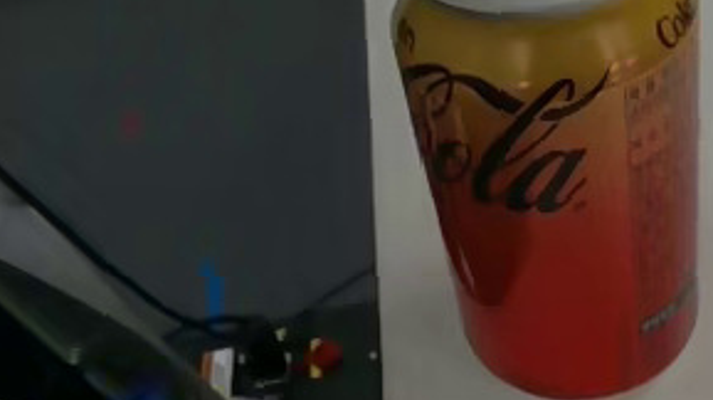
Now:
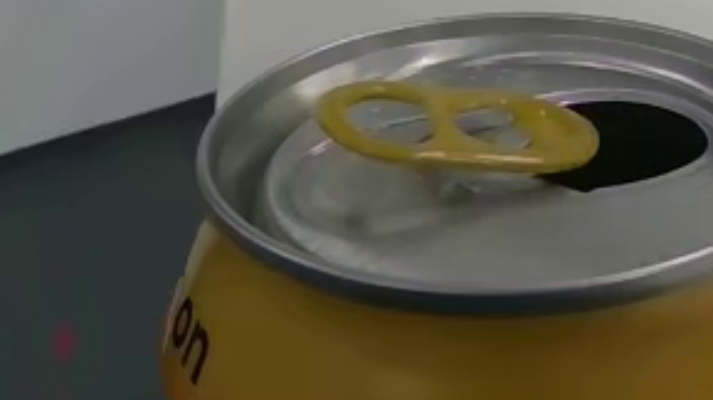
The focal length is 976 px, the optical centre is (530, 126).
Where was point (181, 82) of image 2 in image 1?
out of view
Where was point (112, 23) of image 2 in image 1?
out of view
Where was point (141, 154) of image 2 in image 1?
out of view
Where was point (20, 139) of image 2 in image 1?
out of view
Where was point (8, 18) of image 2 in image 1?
out of view
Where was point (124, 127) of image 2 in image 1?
out of view
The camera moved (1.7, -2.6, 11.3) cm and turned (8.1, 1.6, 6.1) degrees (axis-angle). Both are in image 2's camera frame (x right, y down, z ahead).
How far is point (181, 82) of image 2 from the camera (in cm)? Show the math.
In image 1: out of view, so can't triangulate
Estimated depth ≈ 207.3 cm
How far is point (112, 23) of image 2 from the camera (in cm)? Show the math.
In image 1: out of view, so can't triangulate
Estimated depth ≈ 196.0 cm
